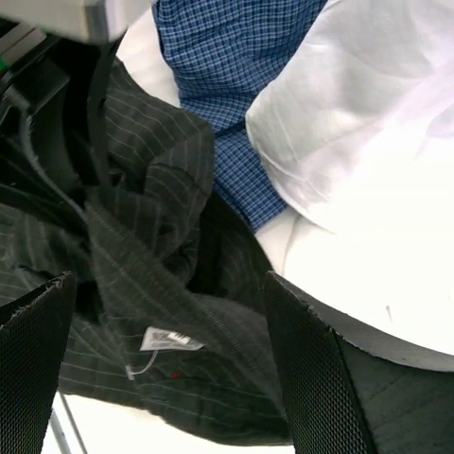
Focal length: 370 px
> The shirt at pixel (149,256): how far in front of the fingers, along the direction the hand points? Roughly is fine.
~1 in
